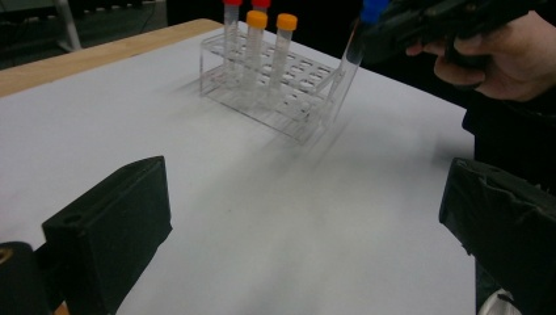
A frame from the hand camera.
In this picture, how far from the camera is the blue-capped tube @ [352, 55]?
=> 21 cm
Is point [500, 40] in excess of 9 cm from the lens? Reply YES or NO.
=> YES
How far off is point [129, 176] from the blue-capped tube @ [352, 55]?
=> 19 cm
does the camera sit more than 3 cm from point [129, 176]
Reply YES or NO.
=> YES
